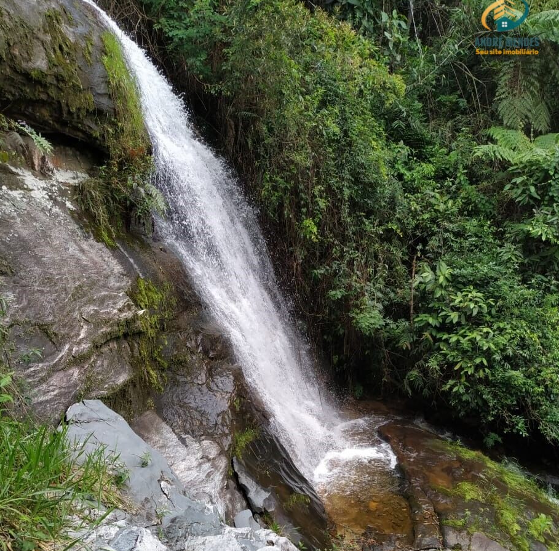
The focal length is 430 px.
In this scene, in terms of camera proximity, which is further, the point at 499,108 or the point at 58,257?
the point at 499,108

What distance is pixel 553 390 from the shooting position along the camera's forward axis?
5.46 metres

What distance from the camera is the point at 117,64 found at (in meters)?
4.94

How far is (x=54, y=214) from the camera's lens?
393 cm

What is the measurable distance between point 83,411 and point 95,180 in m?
2.54

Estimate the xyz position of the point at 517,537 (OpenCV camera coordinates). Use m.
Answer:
(2.21, 2.42, 4.00)

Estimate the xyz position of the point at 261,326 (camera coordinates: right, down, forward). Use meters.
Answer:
(-0.24, 0.68, 5.78)

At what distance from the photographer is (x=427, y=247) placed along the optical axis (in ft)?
22.8

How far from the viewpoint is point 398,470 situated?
5048 mm

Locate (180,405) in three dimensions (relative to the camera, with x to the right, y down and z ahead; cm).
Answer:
(-91, 120, 400)

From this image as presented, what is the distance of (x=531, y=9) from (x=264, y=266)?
23.1ft

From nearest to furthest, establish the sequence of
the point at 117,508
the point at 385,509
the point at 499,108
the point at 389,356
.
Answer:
the point at 117,508
the point at 385,509
the point at 389,356
the point at 499,108

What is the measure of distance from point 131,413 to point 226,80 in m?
4.97

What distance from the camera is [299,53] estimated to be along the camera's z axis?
21.9 ft

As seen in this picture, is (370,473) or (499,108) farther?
(499,108)

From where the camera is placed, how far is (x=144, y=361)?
153 inches

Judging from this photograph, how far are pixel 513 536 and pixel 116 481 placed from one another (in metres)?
3.71

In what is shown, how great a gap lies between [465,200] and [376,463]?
4707 millimetres

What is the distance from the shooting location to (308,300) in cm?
669

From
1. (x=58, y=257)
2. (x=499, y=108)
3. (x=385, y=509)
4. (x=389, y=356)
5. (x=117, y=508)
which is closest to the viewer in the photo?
(x=117, y=508)

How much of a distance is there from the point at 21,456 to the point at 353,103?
6700 mm

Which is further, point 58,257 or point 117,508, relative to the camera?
point 58,257

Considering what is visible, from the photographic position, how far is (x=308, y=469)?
489cm
